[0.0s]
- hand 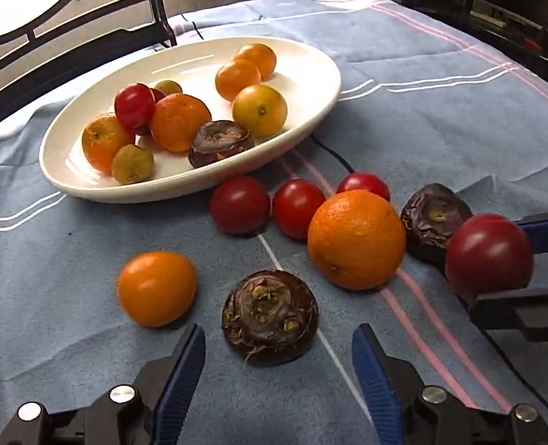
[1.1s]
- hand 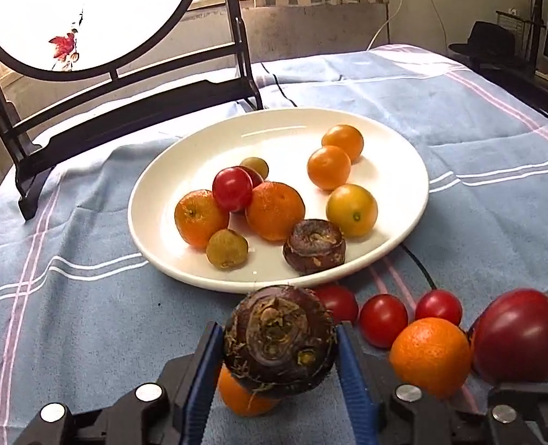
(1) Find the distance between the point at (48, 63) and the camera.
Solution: 30.5 cm
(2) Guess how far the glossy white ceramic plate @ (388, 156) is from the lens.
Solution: 29.4 cm
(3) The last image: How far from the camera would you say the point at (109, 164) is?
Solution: 37.7 cm
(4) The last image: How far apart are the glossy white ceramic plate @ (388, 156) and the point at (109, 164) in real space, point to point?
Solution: 32.7 cm
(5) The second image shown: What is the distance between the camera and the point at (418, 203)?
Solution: 21.7 cm
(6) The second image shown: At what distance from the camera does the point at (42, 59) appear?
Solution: 29.7 cm
